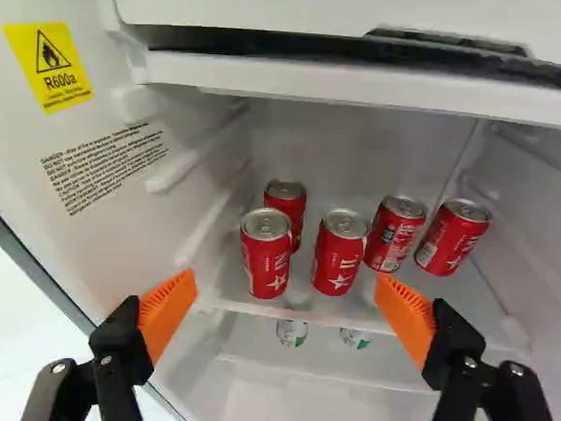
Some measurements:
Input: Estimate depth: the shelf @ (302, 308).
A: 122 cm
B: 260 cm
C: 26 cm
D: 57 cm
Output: C
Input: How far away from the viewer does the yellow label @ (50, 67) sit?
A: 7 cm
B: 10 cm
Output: B
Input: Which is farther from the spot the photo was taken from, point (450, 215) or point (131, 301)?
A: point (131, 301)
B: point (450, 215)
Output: B
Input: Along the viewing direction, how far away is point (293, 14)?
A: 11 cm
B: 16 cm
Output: A
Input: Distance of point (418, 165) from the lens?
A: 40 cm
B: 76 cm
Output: A
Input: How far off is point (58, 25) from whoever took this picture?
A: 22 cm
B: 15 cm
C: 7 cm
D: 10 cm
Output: D
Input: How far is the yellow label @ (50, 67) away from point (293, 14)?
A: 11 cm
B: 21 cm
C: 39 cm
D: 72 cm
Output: A
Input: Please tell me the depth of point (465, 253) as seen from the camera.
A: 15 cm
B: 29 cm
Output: B
